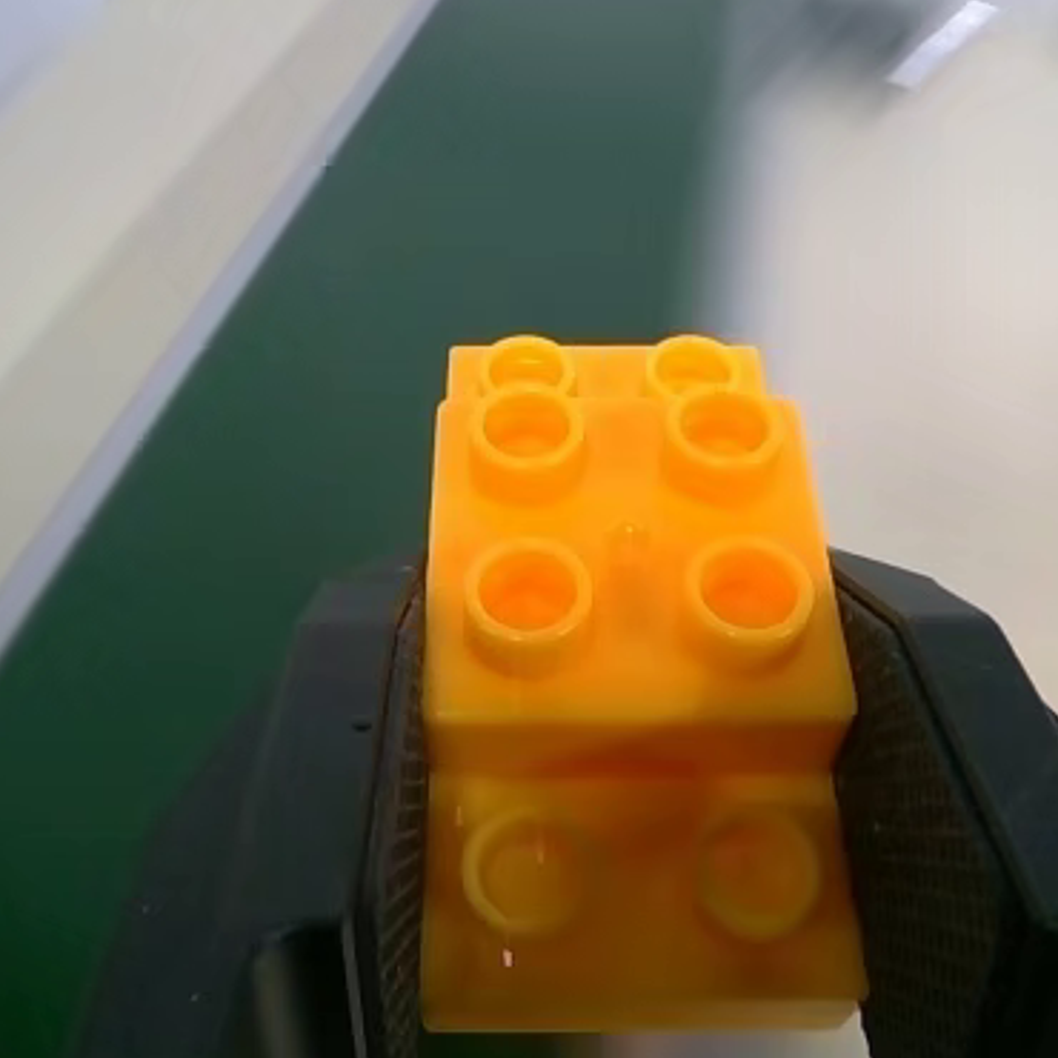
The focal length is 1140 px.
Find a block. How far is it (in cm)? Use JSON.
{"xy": [636, 673], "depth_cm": 8.2}
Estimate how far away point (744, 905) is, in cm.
7.9
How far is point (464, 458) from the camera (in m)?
0.097
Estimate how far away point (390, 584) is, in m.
0.089
